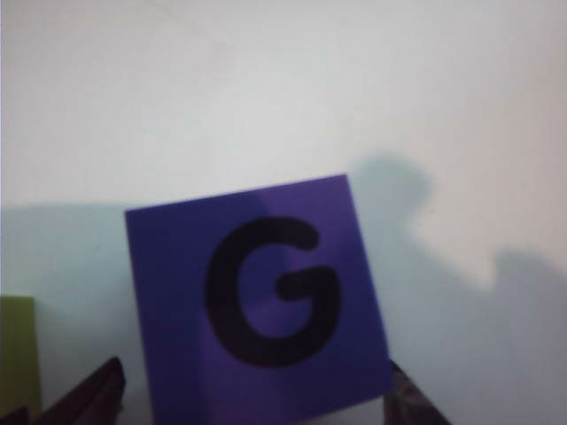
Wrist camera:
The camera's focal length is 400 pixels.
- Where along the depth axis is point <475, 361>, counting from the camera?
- The depth is 14.6 centimeters.
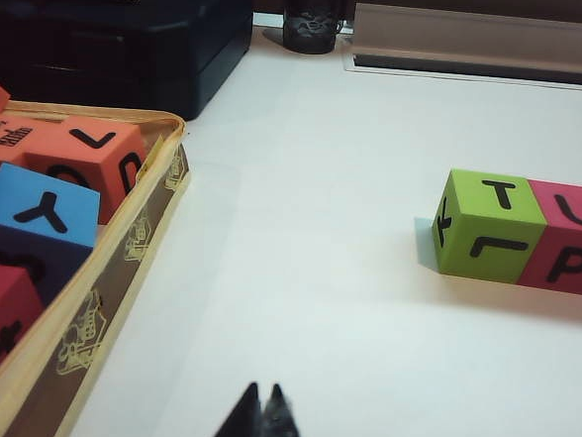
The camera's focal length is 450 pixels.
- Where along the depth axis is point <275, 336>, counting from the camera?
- The depth is 25.0 centimeters.
